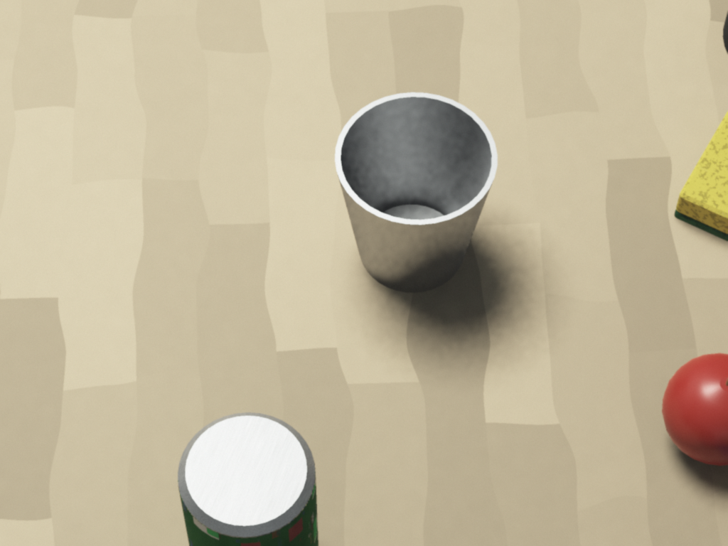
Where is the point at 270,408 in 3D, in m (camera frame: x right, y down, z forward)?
(-0.053, 0.076, 1.032)

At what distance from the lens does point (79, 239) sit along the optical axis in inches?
42.96

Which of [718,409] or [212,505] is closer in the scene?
[212,505]

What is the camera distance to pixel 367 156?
3.455 ft

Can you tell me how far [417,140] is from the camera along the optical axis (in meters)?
1.060

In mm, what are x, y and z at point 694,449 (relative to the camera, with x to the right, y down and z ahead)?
(177, 95, 985)

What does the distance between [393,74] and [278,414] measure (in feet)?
0.824

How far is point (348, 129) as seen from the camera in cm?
102.1

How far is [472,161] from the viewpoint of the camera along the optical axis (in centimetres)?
104.5

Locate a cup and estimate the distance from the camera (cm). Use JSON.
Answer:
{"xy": [414, 180], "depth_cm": 108.5}

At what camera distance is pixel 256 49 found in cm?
116.9

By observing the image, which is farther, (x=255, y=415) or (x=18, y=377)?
(x=18, y=377)

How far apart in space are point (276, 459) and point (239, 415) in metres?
0.031

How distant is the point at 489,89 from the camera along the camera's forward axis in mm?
1153

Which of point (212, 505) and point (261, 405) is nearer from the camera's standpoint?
point (212, 505)

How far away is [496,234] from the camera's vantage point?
109.5 cm

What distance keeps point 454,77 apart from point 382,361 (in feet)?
0.690

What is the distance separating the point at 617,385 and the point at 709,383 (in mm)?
74
